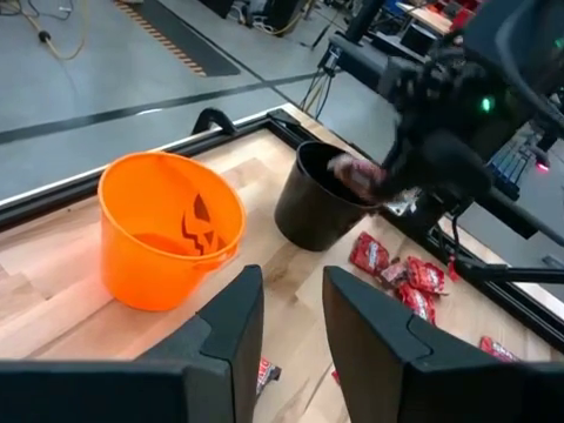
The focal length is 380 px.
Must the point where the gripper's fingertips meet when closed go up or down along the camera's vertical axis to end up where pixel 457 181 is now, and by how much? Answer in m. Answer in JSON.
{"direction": "up", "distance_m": 0.045}

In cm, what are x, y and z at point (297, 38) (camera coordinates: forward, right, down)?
(476.1, 19.0, -215.6)

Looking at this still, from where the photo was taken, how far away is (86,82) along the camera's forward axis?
2.190 m

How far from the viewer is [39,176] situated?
1558 millimetres

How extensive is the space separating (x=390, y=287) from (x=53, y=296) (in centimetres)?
46.9

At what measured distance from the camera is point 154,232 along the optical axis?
0.461 m

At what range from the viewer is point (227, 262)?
1.633ft

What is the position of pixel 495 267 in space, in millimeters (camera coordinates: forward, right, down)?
(711, 387, 102)

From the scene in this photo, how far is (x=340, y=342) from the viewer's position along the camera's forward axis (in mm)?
90

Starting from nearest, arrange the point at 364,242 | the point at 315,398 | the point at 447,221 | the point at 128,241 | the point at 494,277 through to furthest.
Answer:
the point at 128,241 → the point at 315,398 → the point at 364,242 → the point at 494,277 → the point at 447,221

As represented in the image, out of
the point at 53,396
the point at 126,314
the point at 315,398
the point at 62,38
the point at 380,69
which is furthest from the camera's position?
the point at 62,38

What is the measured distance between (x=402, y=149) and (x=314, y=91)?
0.932 meters

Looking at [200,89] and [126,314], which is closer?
[126,314]

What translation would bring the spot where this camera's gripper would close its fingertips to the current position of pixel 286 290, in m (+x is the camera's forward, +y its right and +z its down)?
(0.398, 0.001, 0.086)

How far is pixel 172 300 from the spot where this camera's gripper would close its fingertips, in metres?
0.313

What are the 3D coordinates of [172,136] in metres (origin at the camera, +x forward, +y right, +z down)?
(2.174, -0.639, -0.432)

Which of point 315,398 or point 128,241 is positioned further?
point 315,398

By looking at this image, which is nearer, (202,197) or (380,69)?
(202,197)

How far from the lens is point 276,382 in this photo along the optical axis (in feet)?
1.337

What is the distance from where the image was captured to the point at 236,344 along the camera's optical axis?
0.204 ft

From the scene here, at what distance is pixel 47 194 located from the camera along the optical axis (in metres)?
0.429

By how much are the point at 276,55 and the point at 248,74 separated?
32.53 inches

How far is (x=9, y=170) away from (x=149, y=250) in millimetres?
1588

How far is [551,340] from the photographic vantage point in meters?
0.699

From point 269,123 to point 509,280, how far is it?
1.777 feet

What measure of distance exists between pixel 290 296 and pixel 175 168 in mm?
223

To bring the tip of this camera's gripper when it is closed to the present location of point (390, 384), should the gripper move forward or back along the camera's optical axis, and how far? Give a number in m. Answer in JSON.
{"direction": "back", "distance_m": 0.045}
